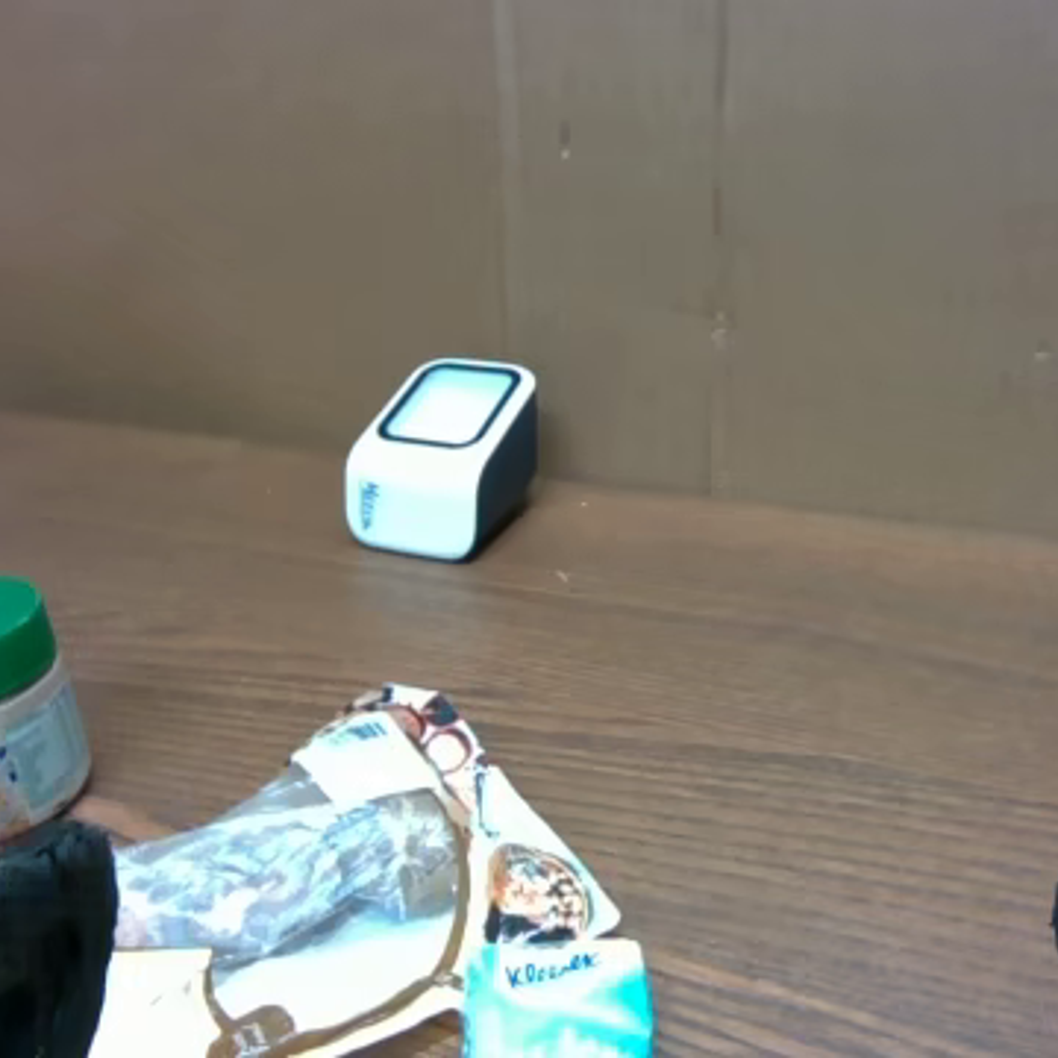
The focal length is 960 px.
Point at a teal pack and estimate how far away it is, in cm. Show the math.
Pixel: (553, 994)
Edges: (465, 999), (648, 999)
Span in the image = 648 − 465 = 183 px
Actual span ≈ 5.1 cm
Distance from the camera = focal length × actual span ÷ span in the image = 960 × 5.1 ÷ 183 = 26.8 cm
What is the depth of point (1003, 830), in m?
0.36
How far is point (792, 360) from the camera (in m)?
0.60
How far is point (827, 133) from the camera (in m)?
0.54
